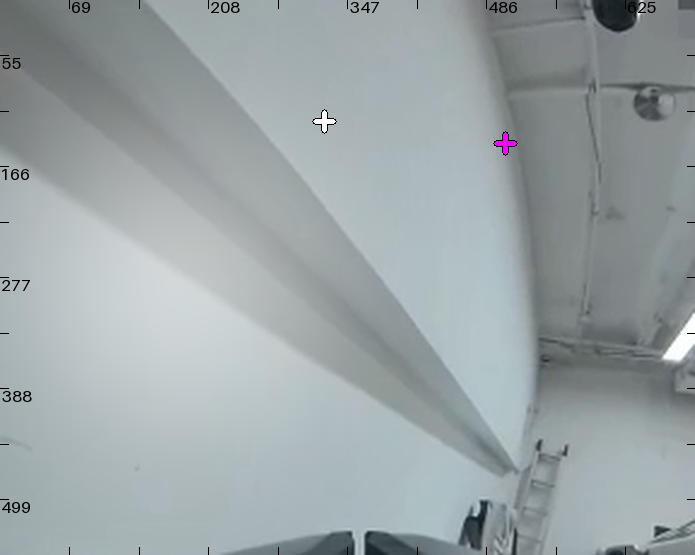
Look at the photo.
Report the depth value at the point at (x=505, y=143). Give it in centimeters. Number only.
177.6
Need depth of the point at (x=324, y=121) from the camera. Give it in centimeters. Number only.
51.9
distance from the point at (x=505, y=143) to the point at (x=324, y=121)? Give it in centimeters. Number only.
157.5
